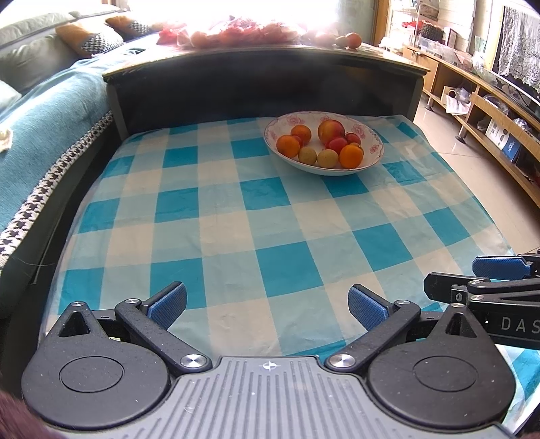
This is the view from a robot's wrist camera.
Question: How far off is the blue-and-white checked cloth seen at (236, 220) from whoever took this picture?
A) 147 mm
B) 511 mm
C) 274 mm
D) 952 mm
Answer: C

Question: How far off is point (125, 140) from whoever took this picture?
A) 604 mm
B) 402 mm
C) 1361 mm
D) 907 mm
Answer: B

Question: How far off is the white bowl seen at (375, 149) from whoever took this picture?
A) 585 mm
B) 331 mm
C) 187 mm
Answer: B

